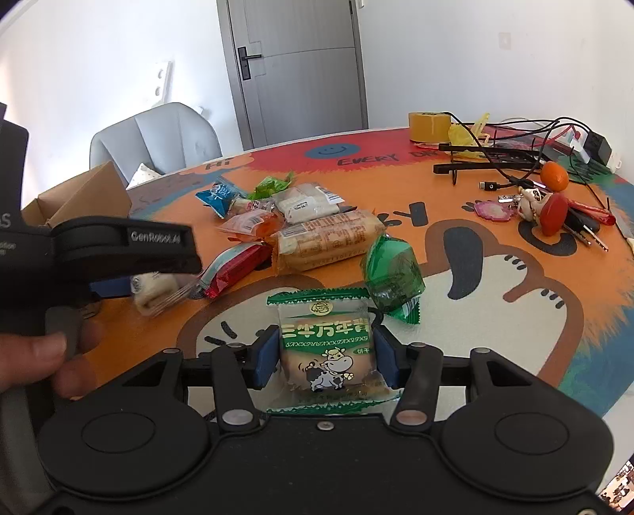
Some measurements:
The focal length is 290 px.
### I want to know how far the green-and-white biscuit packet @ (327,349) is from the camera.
Depth: 122 millimetres.

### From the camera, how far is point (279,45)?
The camera is 1504 millimetres from point (279,45).

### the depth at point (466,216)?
267 millimetres from the camera.

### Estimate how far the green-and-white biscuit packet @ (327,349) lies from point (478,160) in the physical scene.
Around 410 millimetres, point to point.

